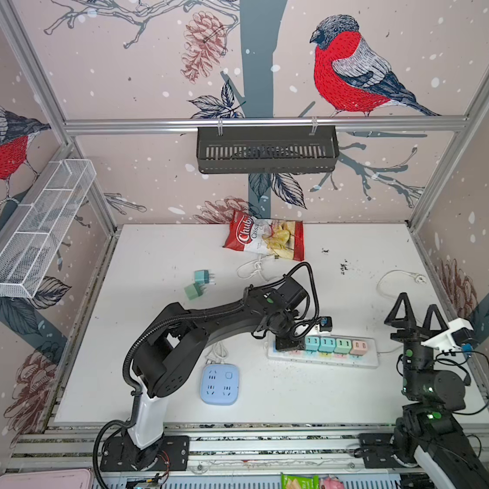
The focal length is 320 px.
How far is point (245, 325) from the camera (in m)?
0.617
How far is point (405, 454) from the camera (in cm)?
67.2
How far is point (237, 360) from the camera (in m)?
0.880
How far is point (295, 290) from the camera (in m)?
0.724
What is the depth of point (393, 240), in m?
1.191
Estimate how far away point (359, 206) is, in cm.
122.4
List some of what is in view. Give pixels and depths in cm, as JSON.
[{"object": "red white chips bag", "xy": [285, 239], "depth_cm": 115.3}, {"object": "blue square power strip", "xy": [219, 385], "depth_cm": 82.6}, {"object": "aluminium base rail", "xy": [223, 467], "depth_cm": 73.3}, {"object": "blue strip coiled cable", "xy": [212, 357], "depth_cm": 88.8}, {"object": "pink pig toy", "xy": [331, 487], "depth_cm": 68.2}]
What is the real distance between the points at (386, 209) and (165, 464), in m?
1.094
